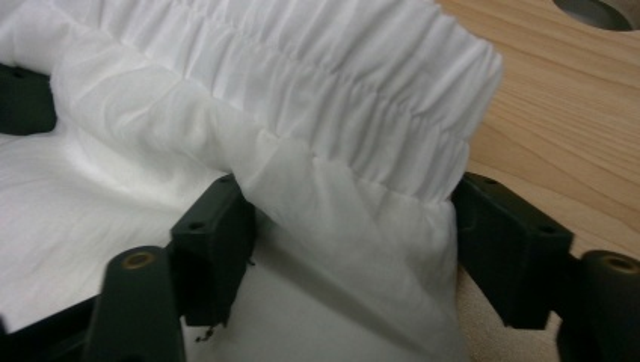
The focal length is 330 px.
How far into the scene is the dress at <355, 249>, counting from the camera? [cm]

7.2 cm.

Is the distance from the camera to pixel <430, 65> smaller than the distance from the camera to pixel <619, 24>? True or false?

True.

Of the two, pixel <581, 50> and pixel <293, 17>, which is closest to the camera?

Pixel <293, 17>.

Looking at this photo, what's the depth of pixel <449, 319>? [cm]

7.8 cm.

